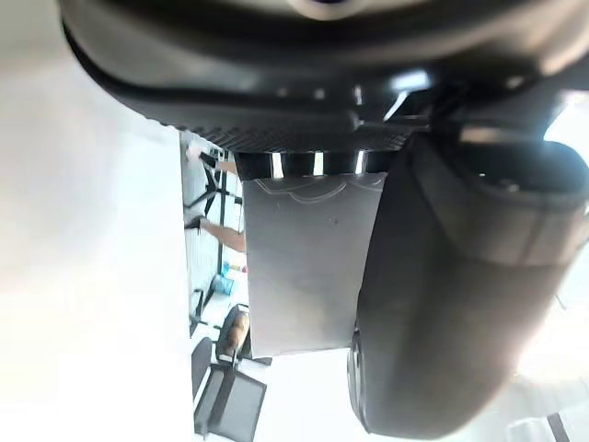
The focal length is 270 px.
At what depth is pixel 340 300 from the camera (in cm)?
9.4

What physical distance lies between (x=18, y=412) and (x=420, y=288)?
18.4cm

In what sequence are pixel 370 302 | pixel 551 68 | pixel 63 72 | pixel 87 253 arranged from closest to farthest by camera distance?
pixel 551 68 < pixel 370 302 < pixel 63 72 < pixel 87 253

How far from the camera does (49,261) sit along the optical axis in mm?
113

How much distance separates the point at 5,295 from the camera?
0.098 metres

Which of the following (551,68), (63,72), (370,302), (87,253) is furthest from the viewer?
(87,253)

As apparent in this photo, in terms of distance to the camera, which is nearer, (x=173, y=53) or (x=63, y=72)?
(x=173, y=53)

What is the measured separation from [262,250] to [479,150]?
0.072 metres

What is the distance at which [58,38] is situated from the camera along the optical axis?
0.272ft

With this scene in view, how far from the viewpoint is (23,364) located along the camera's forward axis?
117mm

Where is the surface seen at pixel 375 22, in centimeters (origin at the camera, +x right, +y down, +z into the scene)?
(0.9, -2.9, 3.8)

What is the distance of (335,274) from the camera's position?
0.094m

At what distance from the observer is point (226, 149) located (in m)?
0.083

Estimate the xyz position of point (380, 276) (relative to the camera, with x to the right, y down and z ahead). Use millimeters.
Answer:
(16, 9, 61)

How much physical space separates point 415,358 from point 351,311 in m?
0.036

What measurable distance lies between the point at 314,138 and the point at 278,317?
0.201 feet

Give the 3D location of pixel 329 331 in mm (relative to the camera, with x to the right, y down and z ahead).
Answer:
(8, 33, 96)

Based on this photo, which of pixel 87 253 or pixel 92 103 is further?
pixel 87 253

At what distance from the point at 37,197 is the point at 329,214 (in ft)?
0.345

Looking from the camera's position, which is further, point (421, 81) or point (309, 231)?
point (309, 231)

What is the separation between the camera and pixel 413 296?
53 millimetres

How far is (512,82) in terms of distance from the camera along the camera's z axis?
0.041m

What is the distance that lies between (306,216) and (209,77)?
5.9 centimetres
